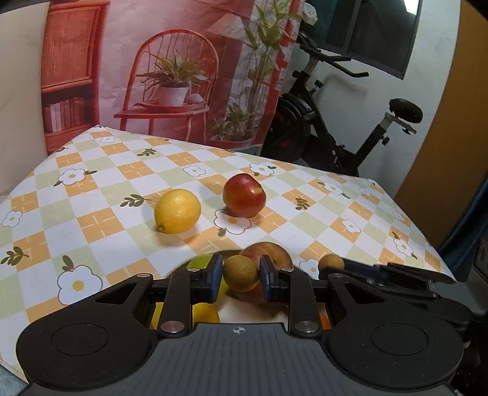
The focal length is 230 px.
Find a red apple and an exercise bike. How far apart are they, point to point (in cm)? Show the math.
Red apple: at (244, 195), depth: about 31.0 cm
Exercise bike: at (314, 112), depth: about 125.3 cm
Offset across the image: about 70.9 cm
Depth offset = 125.3 - 31.0 = 94.3 cm
Distance = sqrt(offset across the image^2 + depth offset^2) = sqrt(70.9^2 + 94.3^2) = 118.0 cm
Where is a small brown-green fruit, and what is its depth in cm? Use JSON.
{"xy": [241, 273], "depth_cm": 13.8}
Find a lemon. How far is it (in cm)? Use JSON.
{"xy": [177, 211], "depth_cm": 26.1}
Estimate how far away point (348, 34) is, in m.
1.171
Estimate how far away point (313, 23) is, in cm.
125.7
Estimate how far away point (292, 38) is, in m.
1.023
